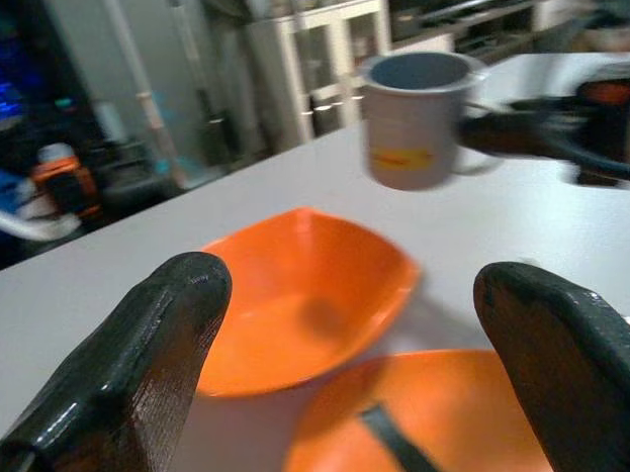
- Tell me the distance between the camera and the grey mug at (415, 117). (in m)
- 0.264 m.
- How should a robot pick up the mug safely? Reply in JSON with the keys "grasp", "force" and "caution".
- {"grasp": "Hold it by the handle or pinch the rim", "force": "Gentle but firm", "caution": "Keep it upright in case there is liquid inside"}
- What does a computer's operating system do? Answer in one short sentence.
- It manages the computer's hardware and lets other programs run on it.
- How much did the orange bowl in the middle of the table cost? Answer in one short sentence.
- I can't tell its price from a photo.
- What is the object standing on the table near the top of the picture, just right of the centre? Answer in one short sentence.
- It is a light-coloured mug.
